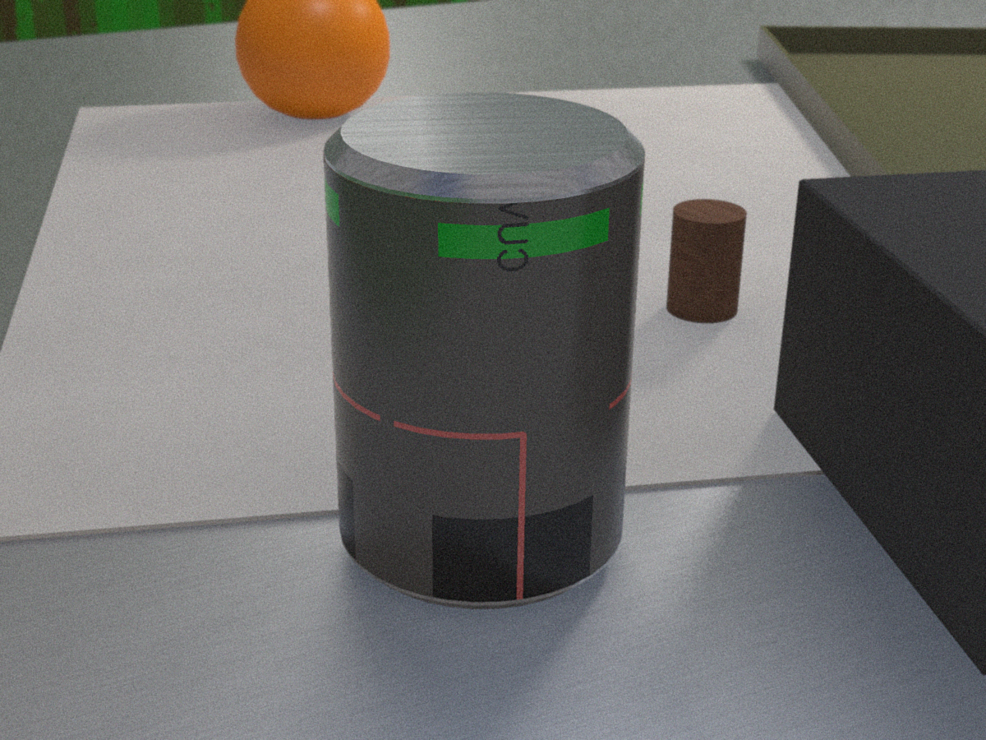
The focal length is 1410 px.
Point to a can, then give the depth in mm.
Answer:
(482, 341), 307 mm

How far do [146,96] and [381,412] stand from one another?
1.632 ft

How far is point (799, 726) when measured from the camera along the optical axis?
308 millimetres

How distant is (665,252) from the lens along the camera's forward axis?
0.560 meters

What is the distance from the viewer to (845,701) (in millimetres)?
315

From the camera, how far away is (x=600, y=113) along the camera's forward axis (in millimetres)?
338

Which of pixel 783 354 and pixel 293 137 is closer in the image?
pixel 783 354

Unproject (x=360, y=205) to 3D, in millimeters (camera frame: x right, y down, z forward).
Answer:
(-29, -35, 305)

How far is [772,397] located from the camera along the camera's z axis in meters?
0.447

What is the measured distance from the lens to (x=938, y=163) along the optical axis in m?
0.659

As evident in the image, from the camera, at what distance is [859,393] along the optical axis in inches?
14.75

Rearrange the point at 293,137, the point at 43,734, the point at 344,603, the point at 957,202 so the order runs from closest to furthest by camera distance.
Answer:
the point at 43,734
the point at 344,603
the point at 957,202
the point at 293,137

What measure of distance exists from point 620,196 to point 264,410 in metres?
0.168

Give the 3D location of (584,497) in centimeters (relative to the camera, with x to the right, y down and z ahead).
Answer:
(2.2, 3.0, 33.5)

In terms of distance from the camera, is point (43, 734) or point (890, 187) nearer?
point (43, 734)

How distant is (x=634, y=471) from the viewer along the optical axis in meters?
0.404

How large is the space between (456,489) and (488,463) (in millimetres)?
10

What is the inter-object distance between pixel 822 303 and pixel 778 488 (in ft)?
0.175
